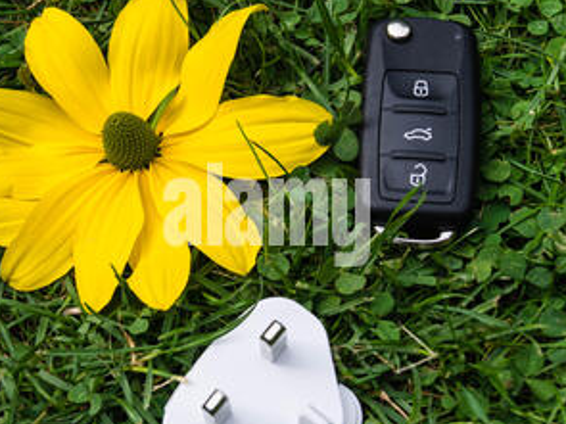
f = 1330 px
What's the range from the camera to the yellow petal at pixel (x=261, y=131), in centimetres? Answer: 40.8 cm.
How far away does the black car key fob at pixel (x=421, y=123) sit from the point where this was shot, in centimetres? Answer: 40.9 cm.
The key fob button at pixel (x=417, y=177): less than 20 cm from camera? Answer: No.
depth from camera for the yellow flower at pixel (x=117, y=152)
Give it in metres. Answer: 0.403 m.
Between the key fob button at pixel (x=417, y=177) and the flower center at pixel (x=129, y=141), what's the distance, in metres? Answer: 0.089 m.
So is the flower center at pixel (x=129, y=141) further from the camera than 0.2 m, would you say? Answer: Yes.
